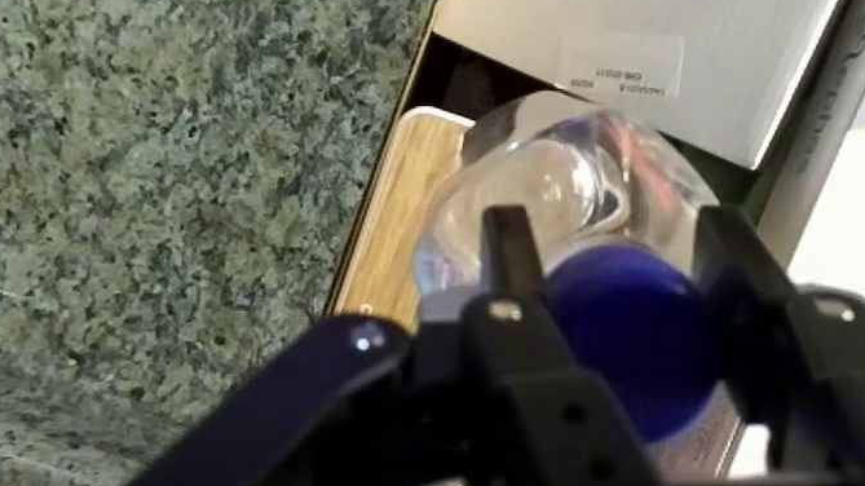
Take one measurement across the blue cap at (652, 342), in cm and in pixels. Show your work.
Physical span ≈ 3.1 cm
Edges: (576, 253), (705, 405)
Span in pixels = √((705 − 576)² + (405 − 253)²) = 199 px
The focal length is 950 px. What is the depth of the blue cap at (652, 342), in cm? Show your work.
Distance = focal length × physical span ÷ span in pixels = 950 × 3.1 ÷ 199 = 14.8 cm
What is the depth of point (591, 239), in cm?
17.6
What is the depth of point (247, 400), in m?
0.11
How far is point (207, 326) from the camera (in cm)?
56.4
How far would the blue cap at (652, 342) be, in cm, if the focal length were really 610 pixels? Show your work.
Distance = focal length × physical span ÷ span in pixels = 610 × 3.1 ÷ 199 = 9.5 cm
